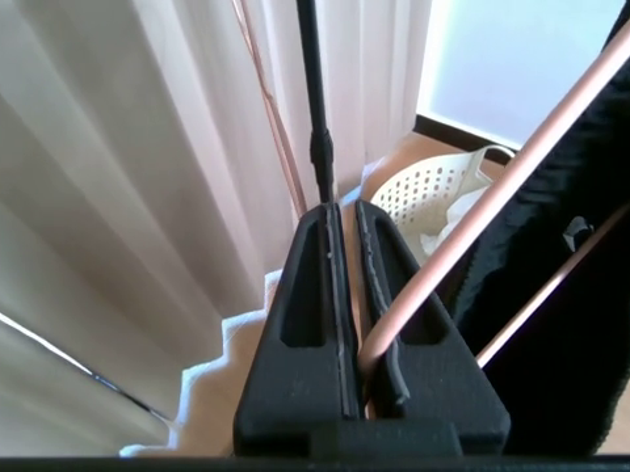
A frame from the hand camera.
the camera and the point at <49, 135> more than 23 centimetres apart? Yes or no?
Yes
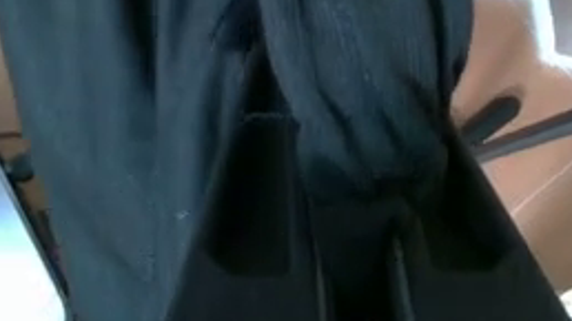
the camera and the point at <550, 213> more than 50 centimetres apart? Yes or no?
Yes
